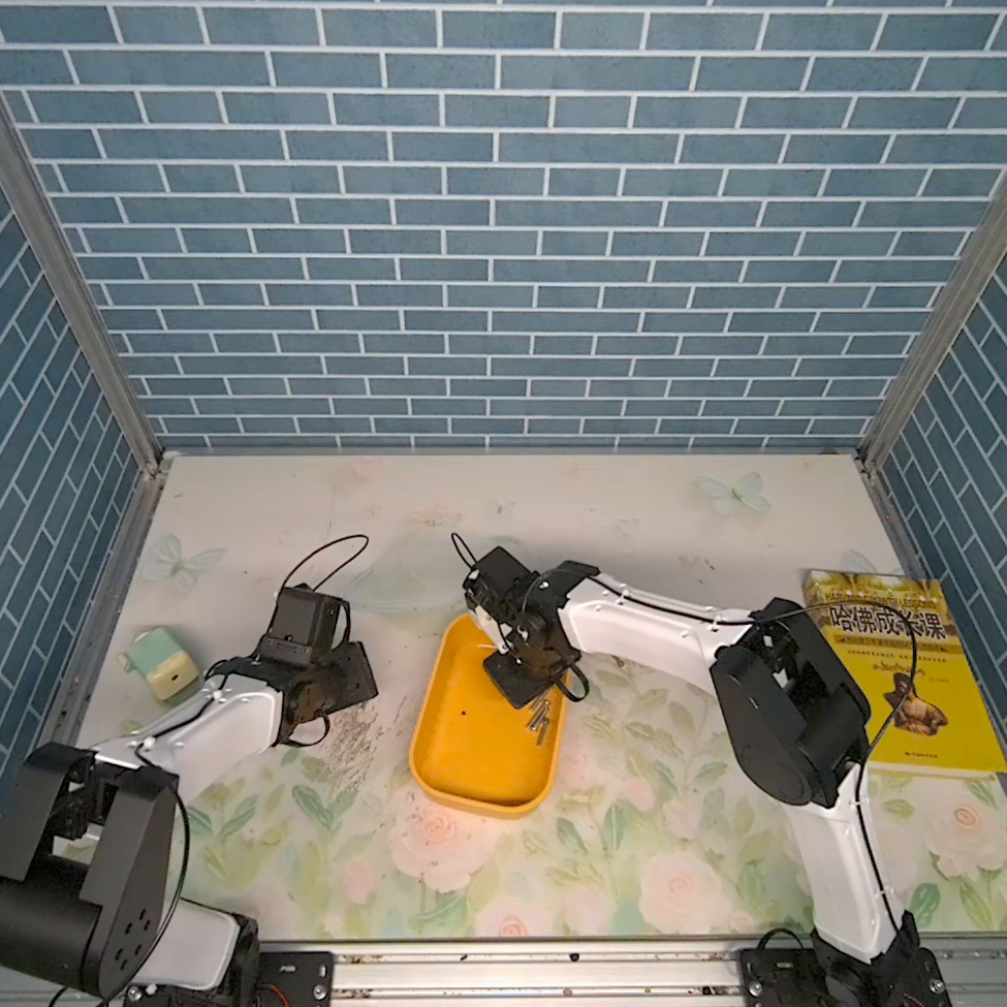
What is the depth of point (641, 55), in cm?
82.0
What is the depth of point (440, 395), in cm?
118.9
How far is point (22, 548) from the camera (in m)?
0.930
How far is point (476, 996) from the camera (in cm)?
76.6
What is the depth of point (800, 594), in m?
1.069
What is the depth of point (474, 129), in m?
0.877
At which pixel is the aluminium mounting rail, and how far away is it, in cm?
(1004, 988), 77.0 cm
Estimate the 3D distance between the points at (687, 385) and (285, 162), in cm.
64.8
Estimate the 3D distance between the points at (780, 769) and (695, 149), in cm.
70.9
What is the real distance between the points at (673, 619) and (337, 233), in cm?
67.2
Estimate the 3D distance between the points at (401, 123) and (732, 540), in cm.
72.5
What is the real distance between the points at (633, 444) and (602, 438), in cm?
5.3
